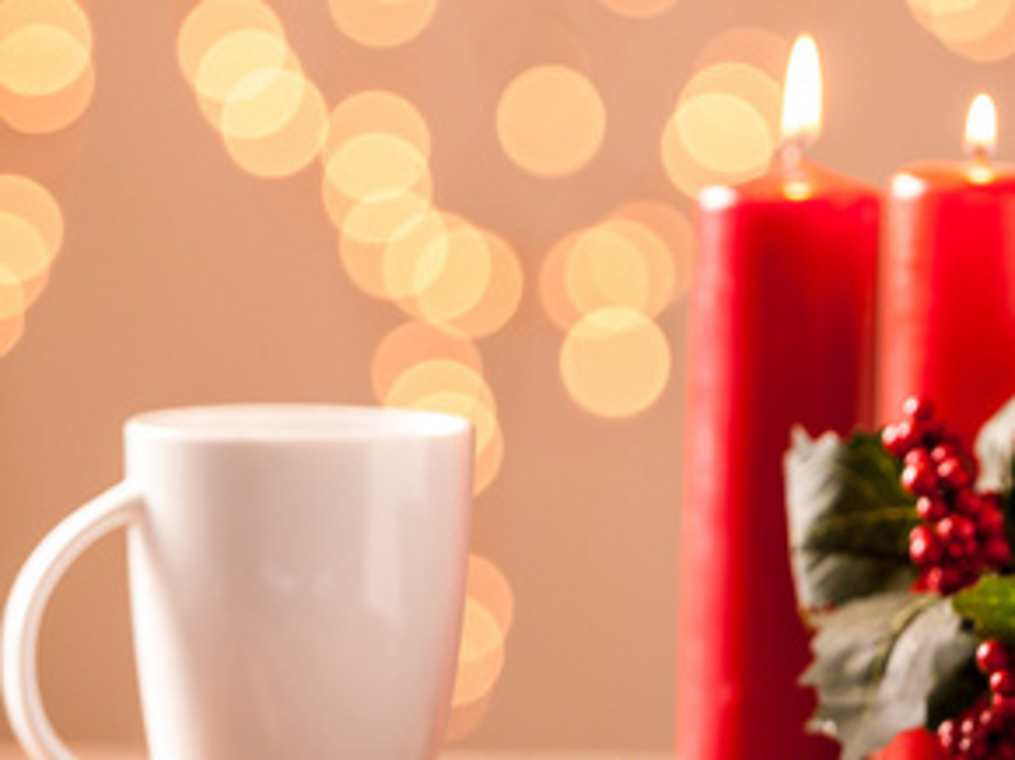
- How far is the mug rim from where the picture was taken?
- 836 mm
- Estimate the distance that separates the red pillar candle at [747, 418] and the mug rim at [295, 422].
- 117 mm
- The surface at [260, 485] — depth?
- 766 mm
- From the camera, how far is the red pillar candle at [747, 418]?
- 851 mm
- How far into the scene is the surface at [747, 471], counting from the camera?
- 852 mm
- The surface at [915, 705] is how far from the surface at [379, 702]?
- 130 mm
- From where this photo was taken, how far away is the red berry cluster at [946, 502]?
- 795 mm
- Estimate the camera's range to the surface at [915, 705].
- 779 mm
